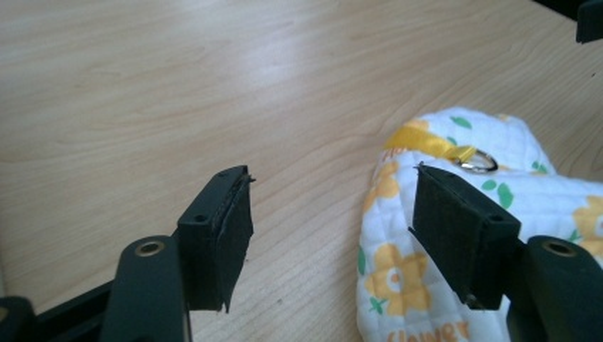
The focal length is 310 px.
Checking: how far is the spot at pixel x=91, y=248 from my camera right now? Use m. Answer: Roughly 0.167m.
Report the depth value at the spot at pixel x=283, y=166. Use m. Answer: Roughly 0.210m.
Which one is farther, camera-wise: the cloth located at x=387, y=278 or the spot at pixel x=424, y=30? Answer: The spot at pixel x=424, y=30.
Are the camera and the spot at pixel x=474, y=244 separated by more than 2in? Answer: Yes.
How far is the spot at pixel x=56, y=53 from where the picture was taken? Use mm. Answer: Roughly 258mm.
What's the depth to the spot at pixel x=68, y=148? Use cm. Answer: Roughly 20.3cm.
